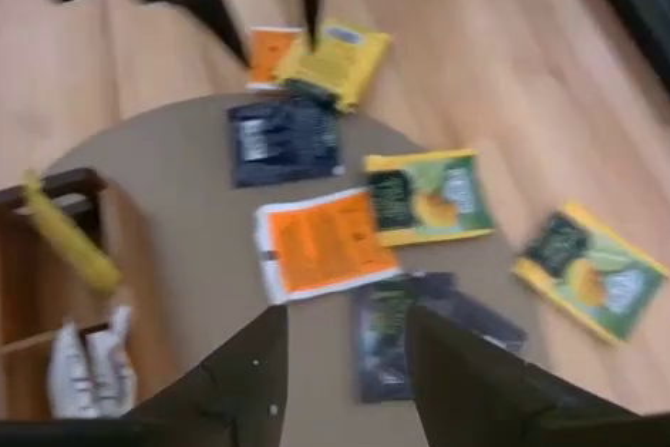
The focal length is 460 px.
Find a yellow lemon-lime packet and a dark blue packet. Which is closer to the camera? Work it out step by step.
Yellow lemon-lime packet: pixel (602, 279), depth: about 27.9 cm
Dark blue packet: pixel (282, 128), depth: about 32.2 cm
Comparison: 27.9 < 32.2
Closer to the camera: yellow lemon-lime packet
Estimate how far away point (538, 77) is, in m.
0.34
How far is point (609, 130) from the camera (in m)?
0.32
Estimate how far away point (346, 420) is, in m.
0.26
